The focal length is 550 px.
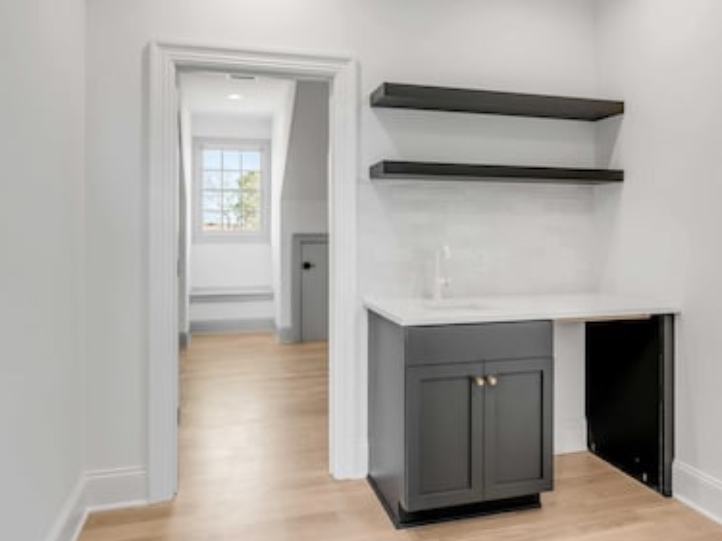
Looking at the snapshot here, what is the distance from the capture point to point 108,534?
7.66 feet

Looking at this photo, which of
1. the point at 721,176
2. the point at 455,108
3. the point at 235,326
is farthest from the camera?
the point at 235,326

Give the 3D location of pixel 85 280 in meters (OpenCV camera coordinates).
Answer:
(-1.20, 0.03, 2.46)

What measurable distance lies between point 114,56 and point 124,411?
1.58m

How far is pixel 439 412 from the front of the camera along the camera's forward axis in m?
2.28

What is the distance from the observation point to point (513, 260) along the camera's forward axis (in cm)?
293

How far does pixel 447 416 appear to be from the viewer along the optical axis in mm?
2287

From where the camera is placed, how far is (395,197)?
2755mm

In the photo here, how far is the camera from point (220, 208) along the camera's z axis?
21.9ft

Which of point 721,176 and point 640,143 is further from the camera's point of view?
point 640,143

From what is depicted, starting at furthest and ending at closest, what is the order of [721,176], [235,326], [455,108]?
[235,326] > [455,108] > [721,176]

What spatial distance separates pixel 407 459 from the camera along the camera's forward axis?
224cm

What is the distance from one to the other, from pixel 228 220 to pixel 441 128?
440 centimetres

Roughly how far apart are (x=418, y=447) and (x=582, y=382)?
4.22 feet

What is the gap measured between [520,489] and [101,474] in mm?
1819

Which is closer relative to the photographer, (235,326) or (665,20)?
(665,20)

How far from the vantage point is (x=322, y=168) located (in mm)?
5466

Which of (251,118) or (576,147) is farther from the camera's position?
(251,118)

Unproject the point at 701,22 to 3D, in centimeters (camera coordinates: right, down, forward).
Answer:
(150, -109, 229)

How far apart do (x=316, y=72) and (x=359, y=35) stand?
0.29m

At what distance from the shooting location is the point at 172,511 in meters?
2.50

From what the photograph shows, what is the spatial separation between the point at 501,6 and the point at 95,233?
2.33 metres

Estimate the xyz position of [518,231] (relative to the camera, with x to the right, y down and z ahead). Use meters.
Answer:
(0.86, -0.21, 2.93)
